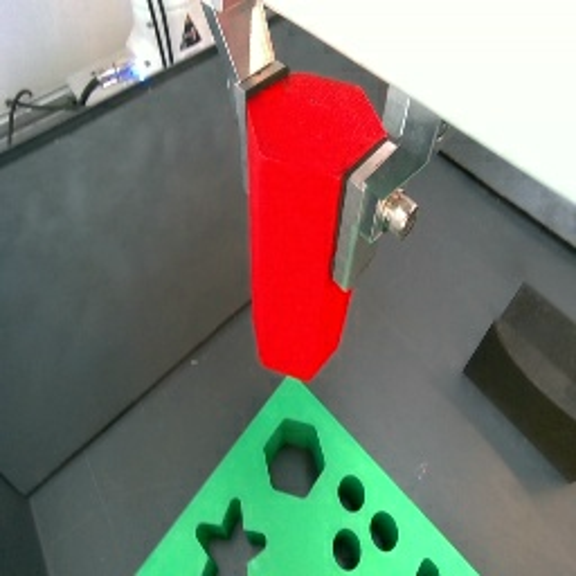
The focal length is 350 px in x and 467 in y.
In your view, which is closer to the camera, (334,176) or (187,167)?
(334,176)

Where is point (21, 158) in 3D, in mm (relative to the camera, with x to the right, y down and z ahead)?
(-240, -91, 322)

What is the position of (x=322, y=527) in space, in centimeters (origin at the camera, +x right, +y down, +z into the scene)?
(3.3, 14.1, 27.8)

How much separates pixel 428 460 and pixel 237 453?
19.1cm

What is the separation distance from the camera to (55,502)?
1.106 ft

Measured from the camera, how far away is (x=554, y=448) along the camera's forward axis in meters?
0.334

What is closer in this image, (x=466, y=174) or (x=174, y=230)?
(x=174, y=230)

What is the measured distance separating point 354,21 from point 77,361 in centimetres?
36.3

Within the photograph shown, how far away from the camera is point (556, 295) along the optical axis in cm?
43.7

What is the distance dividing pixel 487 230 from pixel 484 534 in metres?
0.304

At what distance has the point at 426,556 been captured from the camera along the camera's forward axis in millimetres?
267

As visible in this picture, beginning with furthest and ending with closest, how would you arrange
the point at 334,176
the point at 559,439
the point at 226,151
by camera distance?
1. the point at 226,151
2. the point at 559,439
3. the point at 334,176

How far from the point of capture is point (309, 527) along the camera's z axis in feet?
0.913

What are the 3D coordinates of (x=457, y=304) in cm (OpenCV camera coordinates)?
(21.8, 1.3, 43.3)

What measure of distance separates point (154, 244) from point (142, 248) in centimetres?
1.2

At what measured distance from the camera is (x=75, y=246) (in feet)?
1.133

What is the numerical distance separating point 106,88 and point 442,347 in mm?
601

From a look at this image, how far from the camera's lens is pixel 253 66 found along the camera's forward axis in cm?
13.2

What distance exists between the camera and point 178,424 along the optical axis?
372 millimetres

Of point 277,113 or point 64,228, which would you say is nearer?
point 277,113

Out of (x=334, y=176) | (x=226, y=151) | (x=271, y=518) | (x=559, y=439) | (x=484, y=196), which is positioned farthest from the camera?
(x=484, y=196)

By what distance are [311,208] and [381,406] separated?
0.298m

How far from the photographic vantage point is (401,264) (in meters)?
0.465
